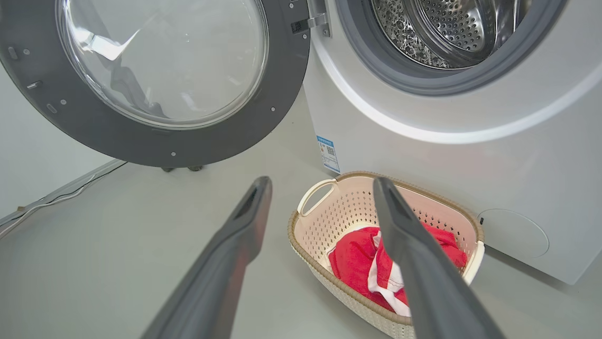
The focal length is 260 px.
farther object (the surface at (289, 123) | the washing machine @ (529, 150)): the surface at (289, 123)
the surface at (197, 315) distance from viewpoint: 2 inches
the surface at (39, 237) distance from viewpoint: 34 inches
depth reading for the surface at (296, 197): 30 inches
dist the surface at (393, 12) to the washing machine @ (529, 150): 20 inches
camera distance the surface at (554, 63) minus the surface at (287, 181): -22 inches
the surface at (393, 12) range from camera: 26 inches
